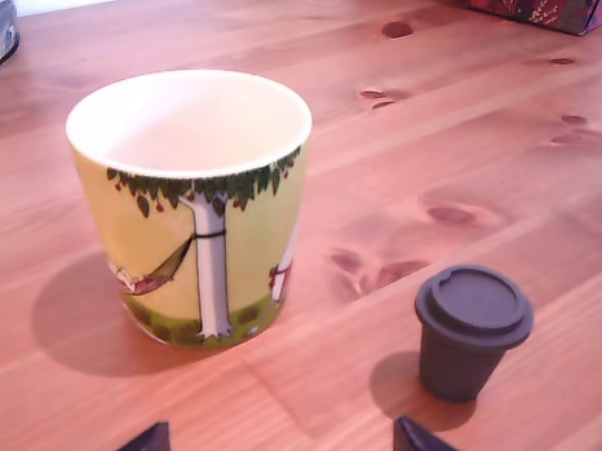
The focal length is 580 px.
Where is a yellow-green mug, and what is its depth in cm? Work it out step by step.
Pixel: (190, 158)
Opposite edges: (188, 70), (188, 344)
Apparent span = 344 - 70 = 274 px
Actual span ~ 10.7 cm
Distance = focal length * actual span / apparent span = 580 * 10.7 / 274 = 22.6 cm
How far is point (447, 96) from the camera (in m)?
0.402
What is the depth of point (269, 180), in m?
0.183
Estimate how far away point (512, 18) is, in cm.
52.0
